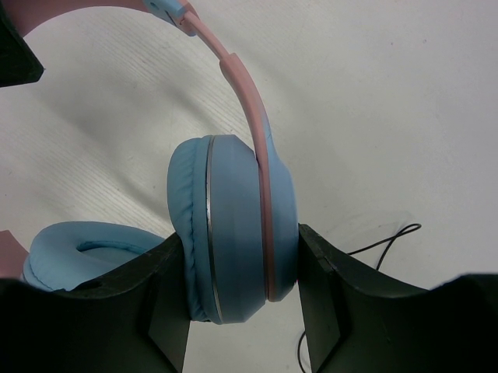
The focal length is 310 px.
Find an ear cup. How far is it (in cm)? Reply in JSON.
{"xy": [71, 252], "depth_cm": 14.6}
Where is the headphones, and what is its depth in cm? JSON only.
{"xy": [232, 201], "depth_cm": 11.5}
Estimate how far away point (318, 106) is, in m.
0.330
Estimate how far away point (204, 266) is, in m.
0.113
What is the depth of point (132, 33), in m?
0.299
